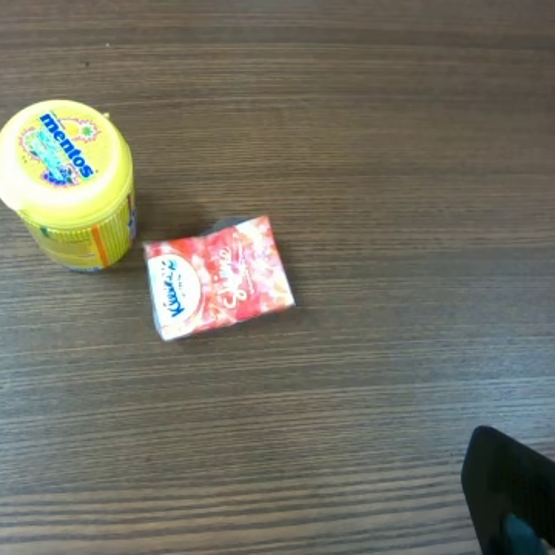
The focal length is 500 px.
Vertical misalignment, gripper frame, to the yellow container at 62,176: how much and which way?
(1) 0.021 m up (2) 0.021 m down
Answer:
(1) 0.021 m up
The yellow container at 62,176: how far in front of the fingers, along the direction the hand points?
(1) 0.127 m (2) 0.034 m (3) 0.066 m
Answer:
(1) 0.127 m
How far away from the fingertips is the red-and-white packet at 219,284?
(1) 0.169 m (2) 0.040 m (3) 0.082 m (4) 0.020 m
Answer:
(1) 0.169 m
Looking at the image, how far left or right of the fingertips is the yellow container at 62,176?
(1) 0.061 m to the right (2) 0.061 m to the left
Answer:
(2) 0.061 m to the left
